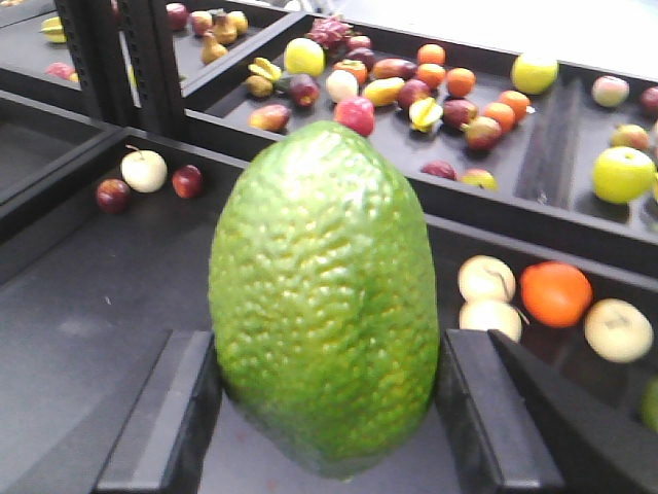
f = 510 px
- How far does the spot at (508, 345) sit from the spot at (592, 195), in millimeters? Roughly is fine. Tell me briefly.
- They're about 1088 millimeters apart.
- How far does the spot at (278, 38) sit from the spot at (442, 157), in millimeters? Roughly is fine. Tell me briefly.
- They're about 684 millimeters apart.
- How far does the spot at (314, 188) sit from the spot at (597, 340), in millimeters? Roughly is fine. Tell me briefly.
- They're about 750 millimeters apart.
- I want to know how far the spot at (314, 188) is from the camera. Give it in millimeters. Roughly is fine. Tell me briefly.
- Depth: 119 millimeters.
- Can you tell how far the spot at (592, 195) is from the camera, in millimeters? Roughly is fine. Tell me briefly.
- Approximately 1070 millimeters.
- Of the two, the spot at (9, 26) and the spot at (508, 345), which one is farther back? Tell me briefly.
- The spot at (9, 26) is further away.
- Estimate the distance between the camera and the spot at (597, 340). Give it in millimeters. Roughly is fine. Tell me briefly.
- Its depth is about 735 millimeters.
- Find the depth of the spot at (278, 38). Give it in millimeters. Roughly is fine. Tell me briefly.
- The spot at (278, 38) sits about 1521 millimeters away.
